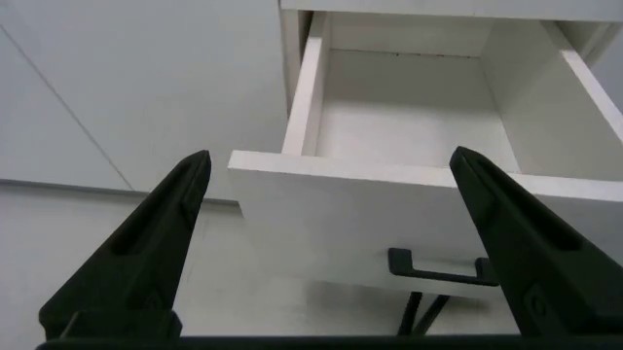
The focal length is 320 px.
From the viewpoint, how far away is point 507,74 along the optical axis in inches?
18.69

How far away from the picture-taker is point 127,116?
516 millimetres

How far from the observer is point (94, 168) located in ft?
2.163

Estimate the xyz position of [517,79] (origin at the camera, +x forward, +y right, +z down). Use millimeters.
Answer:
(448, 297, -145)

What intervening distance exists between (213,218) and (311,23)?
1.806 feet

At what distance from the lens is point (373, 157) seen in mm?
458

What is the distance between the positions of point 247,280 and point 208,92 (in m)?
0.428

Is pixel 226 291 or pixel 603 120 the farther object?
pixel 226 291

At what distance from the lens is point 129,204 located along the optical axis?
2.736 ft

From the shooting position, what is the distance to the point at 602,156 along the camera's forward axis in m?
0.304

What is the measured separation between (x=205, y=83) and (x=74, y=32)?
16.8 centimetres

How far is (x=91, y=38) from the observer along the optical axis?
40.6 centimetres

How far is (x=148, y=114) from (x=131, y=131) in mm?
67

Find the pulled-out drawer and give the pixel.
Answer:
(341, 209)

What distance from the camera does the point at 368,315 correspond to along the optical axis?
65.7cm

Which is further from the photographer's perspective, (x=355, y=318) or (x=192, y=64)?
(x=355, y=318)

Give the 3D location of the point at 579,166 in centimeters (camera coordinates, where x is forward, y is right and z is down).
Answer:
(33.1, 28.6, -1.4)

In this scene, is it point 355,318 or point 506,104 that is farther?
point 355,318
